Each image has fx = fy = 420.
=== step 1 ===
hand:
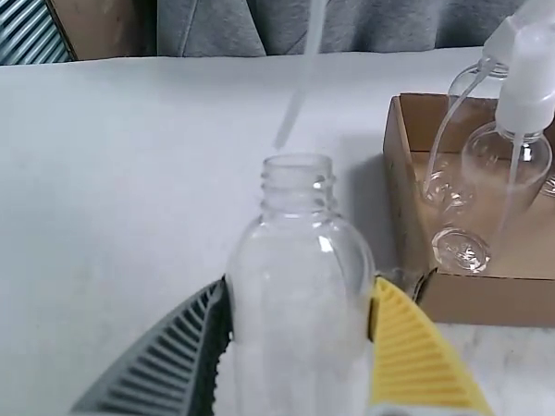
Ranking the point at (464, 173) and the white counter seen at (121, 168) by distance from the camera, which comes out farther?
The white counter seen at (121, 168).
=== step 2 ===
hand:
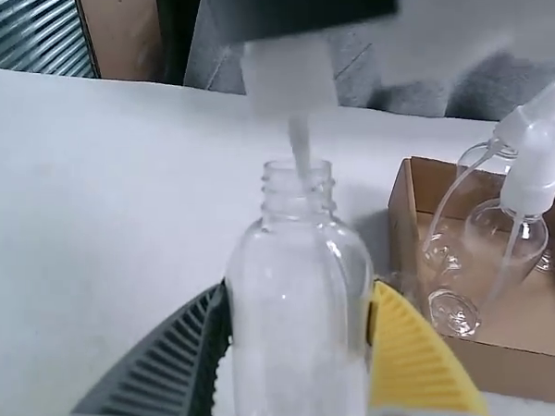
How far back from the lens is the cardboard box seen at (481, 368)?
22.8 centimetres.
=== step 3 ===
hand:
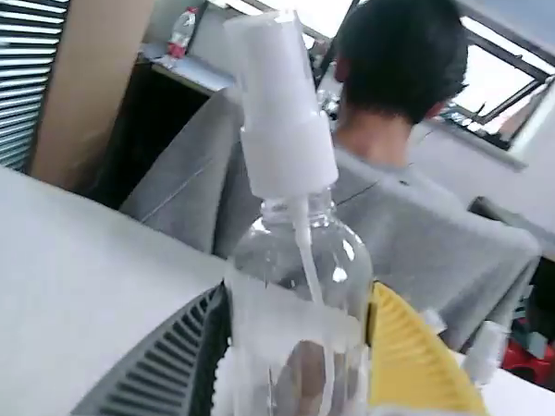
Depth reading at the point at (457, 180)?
231.4 centimetres.
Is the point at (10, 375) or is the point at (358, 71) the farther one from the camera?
The point at (358, 71).
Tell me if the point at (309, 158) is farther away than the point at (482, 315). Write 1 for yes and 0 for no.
0
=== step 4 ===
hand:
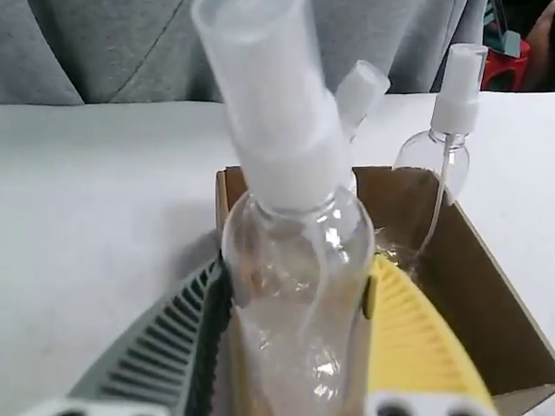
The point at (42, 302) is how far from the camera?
24.4 centimetres.
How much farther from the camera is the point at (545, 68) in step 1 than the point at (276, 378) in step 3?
5.5 centimetres.
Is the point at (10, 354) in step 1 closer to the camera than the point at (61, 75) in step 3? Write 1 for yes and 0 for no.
1
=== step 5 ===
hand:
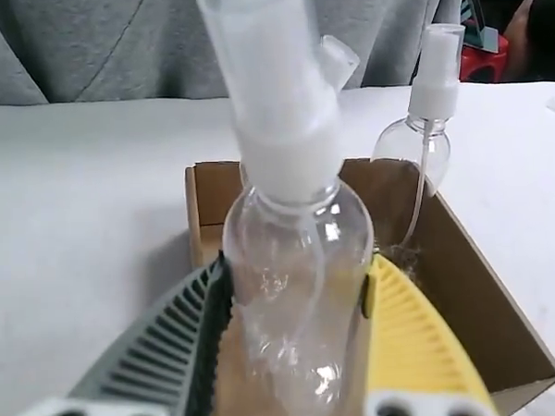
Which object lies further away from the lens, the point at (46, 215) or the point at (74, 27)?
The point at (74, 27).
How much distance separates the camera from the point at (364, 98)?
49.0 centimetres.
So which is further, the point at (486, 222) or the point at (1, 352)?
The point at (486, 222).
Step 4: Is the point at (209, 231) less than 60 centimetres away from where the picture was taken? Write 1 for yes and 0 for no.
1
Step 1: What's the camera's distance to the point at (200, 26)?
43.0 centimetres.
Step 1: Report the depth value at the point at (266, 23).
43.9 centimetres.
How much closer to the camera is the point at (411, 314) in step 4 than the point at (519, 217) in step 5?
24.7 centimetres.
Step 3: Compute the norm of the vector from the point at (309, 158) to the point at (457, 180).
242.9 centimetres.
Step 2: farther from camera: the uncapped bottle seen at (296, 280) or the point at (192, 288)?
The point at (192, 288).
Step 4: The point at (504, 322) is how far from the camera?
23.4 centimetres.
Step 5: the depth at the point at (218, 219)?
28.3 centimetres.
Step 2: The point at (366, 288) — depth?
11.6 centimetres.
